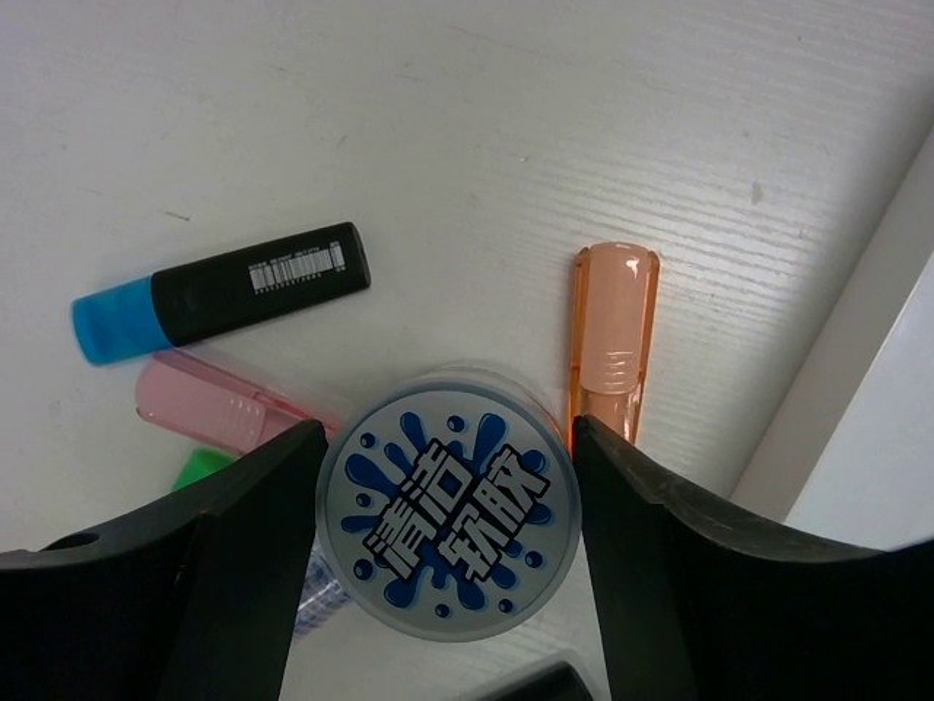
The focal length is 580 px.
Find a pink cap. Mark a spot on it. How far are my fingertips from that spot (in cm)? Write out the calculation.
Where the fingertips would meet: at (449, 429), depth ≈ 14.9 cm
Pink cap: at (186, 395), depth ≈ 20.1 cm
Ahead = object depth - fingertip depth = 20.1 - 14.9 = 5.2 cm
Right of the fingertips ≈ -9.4 cm
Down from the fingertips ≈ -0.5 cm
Straight-line distance = √(ahead² + right² + down²) = √(5.2² + (-9.4)² + (-0.5)²) = 10.8 cm
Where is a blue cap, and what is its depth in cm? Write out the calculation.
Pixel: (118, 327)
Edges: (108, 289), (129, 357)
Size in pixels = √((129 - 108)² + (357 - 289)²) = 71 px
Real size ≈ 2.5 cm
Distance from the camera = focal length × real size / size in pixels = 580 × 2.5 / 71 = 20.4 cm
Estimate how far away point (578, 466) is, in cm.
13.8
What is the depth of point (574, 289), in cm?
19.9
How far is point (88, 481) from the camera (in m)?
0.218
